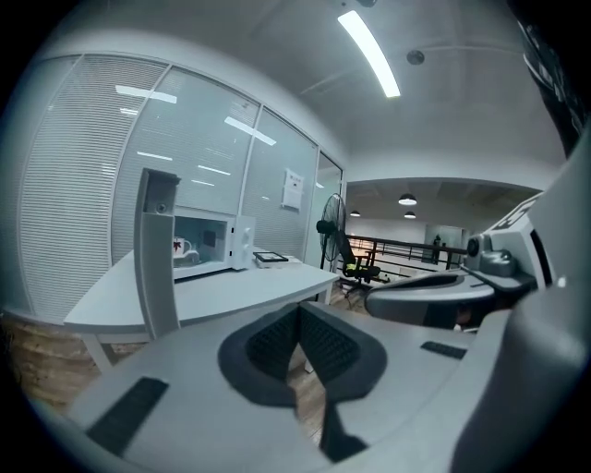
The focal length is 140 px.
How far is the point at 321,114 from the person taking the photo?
200.8 centimetres

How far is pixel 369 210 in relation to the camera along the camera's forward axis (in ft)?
13.369

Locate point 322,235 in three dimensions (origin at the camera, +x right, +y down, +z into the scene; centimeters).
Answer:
(32.4, -0.8, 169.6)

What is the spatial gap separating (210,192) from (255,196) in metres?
0.454

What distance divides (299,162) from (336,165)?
1.126 meters

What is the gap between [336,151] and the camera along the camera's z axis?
2.420m

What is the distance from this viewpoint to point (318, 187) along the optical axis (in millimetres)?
2170

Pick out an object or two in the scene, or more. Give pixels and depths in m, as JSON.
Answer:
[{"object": "cup", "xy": [180, 247], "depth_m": 0.403}]

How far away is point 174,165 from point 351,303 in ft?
8.362

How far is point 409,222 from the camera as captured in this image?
3317mm

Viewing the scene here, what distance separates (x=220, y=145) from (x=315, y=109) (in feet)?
6.130

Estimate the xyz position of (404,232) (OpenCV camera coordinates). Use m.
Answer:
(3.073, -0.097, 3.410)

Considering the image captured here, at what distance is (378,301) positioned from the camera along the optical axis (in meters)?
0.103

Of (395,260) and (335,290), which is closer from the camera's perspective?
(335,290)

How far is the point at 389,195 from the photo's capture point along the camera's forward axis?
3.648 m

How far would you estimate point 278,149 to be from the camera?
4.923ft

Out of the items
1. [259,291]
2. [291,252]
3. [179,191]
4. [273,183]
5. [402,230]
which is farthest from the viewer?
[402,230]

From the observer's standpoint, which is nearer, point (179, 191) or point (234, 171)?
point (179, 191)
